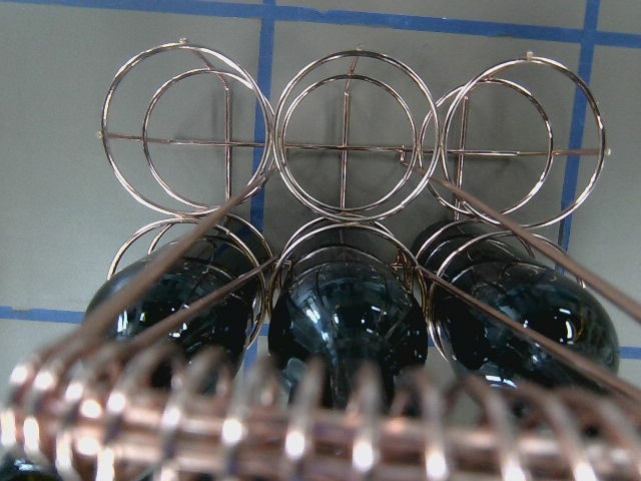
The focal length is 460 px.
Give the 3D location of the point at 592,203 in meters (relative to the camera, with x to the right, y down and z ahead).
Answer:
(0.202, -0.026, 0.351)

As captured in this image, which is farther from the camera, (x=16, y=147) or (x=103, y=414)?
(x=16, y=147)

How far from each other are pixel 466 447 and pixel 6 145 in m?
0.378

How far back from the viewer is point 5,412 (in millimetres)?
113

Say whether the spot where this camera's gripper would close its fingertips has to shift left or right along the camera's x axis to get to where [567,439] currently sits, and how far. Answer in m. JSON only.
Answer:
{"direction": "right", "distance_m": 0.048}

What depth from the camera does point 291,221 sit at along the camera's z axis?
1.157 ft

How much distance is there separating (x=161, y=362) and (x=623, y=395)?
0.173m

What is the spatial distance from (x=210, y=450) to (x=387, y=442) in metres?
0.041

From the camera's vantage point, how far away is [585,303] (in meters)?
0.188

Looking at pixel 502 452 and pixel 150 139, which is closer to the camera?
pixel 502 452

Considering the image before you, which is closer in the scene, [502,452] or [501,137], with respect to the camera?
[502,452]

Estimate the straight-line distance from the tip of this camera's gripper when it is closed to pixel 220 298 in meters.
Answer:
0.078

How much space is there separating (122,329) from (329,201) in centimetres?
19.2

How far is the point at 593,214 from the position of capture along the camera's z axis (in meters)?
0.352

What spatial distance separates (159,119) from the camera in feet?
1.121

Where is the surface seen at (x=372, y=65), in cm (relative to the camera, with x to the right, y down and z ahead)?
(3.3, -12.5, 33.6)

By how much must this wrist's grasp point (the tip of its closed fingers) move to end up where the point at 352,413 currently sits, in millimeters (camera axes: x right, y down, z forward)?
(-4, -13, -37)

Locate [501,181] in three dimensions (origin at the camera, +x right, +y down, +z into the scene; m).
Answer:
(0.132, -0.042, 0.349)

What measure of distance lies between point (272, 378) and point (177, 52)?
25.1 centimetres

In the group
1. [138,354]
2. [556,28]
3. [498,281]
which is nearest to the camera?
[138,354]

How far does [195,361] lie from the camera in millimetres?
185

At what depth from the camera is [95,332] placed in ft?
0.626

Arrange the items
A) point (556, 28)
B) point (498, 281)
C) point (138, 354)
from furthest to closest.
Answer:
1. point (556, 28)
2. point (498, 281)
3. point (138, 354)

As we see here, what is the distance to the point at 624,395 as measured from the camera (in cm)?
16.9

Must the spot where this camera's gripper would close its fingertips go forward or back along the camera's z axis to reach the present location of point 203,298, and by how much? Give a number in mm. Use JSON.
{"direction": "forward", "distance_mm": 40}

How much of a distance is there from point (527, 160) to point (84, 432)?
0.332 metres

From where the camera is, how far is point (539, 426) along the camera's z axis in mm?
138
